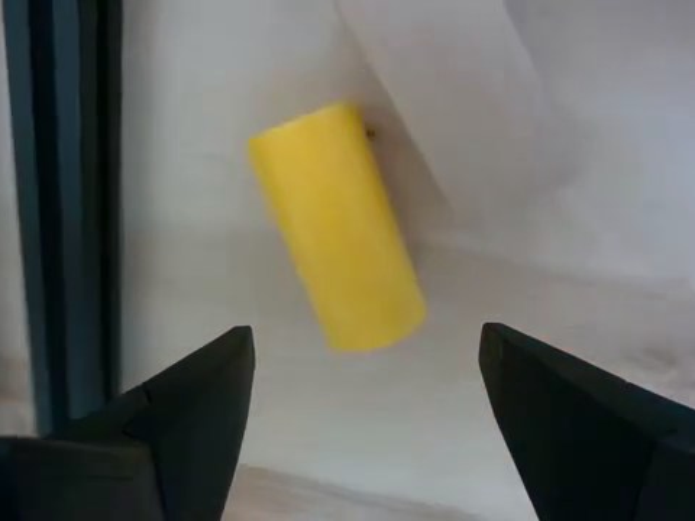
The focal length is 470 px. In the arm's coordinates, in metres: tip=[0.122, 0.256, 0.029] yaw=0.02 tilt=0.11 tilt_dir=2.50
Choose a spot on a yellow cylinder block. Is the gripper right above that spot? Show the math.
Yellow cylinder block: pixel (313, 161)
Going straight down, the gripper lands at: (366, 321)
Offset right in the picture ≈ -0.013 m
Offset up in the picture ≈ 0.041 m
Picture right, in the arm's axes = (cos(yaw), sin(yaw)) = (cos(0.02), sin(0.02)) = (1.000, 0.020)
Picture up, in the arm's axes = (-sin(yaw), cos(yaw)) = (-0.020, 1.000)
Move = offset right × picture right + offset up × picture up = -0.013 × (1.000, 0.020) + 0.041 × (-0.020, 1.000) = (-0.014, 0.041) m
New position = tip + move = (0.122, 0.256) + (-0.014, 0.041) = (0.108, 0.297) m
Length of the move = √((-0.014)² + 0.041²) = 0.043 m
Lined up (within 0.02 m)? 0.043 ≥ 0.02, so no
